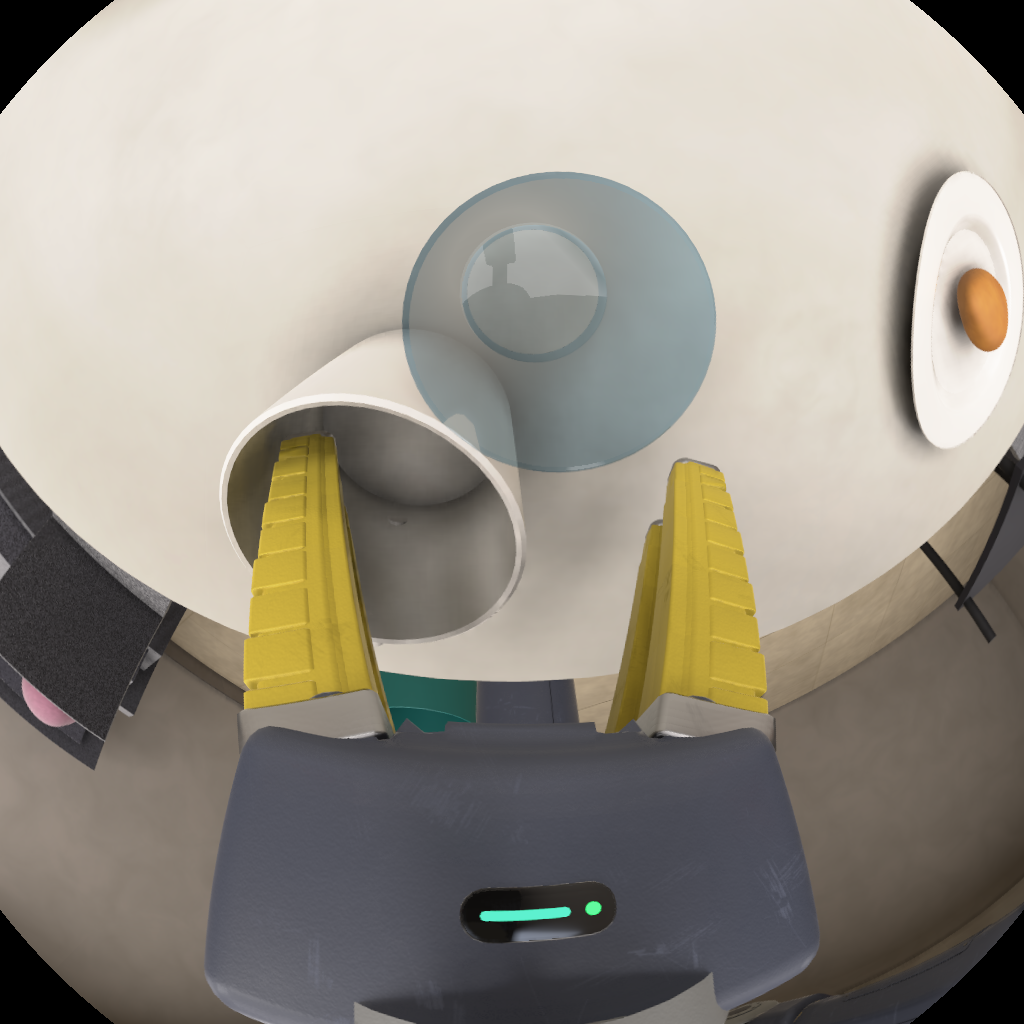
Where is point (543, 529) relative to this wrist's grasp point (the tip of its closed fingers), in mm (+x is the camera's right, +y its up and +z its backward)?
(21, -19, -80)

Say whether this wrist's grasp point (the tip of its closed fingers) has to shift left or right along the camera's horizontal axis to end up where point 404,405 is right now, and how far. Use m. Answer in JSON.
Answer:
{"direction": "left", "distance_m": 0.022}

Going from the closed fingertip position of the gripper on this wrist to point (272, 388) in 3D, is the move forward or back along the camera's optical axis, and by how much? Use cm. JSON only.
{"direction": "forward", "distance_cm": 1.9}

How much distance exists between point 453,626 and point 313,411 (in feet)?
0.367

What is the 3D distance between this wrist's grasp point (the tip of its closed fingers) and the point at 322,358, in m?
0.108

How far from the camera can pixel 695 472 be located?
12.8cm

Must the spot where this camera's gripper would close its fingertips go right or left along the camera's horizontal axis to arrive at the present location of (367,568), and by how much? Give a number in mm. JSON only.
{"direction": "left", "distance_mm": 61}

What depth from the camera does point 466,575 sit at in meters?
0.155

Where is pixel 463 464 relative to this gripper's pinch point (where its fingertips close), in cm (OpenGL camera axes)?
(-2.1, 1.5, -4.5)

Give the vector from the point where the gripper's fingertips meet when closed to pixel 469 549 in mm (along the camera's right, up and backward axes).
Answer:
(-15, -24, -19)

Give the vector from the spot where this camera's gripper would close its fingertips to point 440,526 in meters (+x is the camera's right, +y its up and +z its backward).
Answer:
(-0.032, -0.016, -0.043)

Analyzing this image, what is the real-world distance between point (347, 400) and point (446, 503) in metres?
0.124

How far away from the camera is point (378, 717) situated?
5.2cm

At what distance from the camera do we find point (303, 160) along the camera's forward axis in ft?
0.329

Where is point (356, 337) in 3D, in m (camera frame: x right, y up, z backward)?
(-0.070, 0.079, -0.155)

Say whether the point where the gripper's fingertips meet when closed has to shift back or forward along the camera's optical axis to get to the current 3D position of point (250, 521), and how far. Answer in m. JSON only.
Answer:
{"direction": "back", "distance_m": 0.030}

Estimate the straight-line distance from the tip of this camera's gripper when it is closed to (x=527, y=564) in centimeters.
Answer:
10.6

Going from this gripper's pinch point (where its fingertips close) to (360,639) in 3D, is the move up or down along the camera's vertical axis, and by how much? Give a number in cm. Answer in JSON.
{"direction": "down", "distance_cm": 3.2}

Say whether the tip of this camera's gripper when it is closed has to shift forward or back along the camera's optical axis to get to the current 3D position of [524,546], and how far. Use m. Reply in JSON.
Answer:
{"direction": "back", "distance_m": 0.035}

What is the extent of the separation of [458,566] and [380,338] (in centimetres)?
9.8
